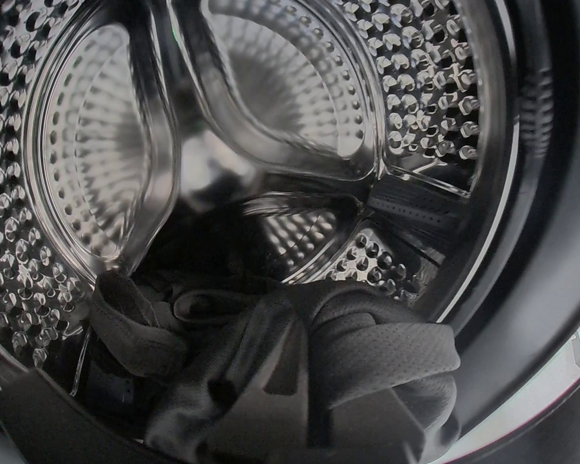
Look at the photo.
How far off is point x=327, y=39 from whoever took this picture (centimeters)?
21.3 cm
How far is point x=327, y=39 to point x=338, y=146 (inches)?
6.5 in
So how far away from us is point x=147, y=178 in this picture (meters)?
0.190 m
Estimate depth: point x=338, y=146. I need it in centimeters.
28.1 cm
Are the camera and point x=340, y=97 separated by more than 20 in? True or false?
False
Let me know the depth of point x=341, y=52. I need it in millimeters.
226 mm
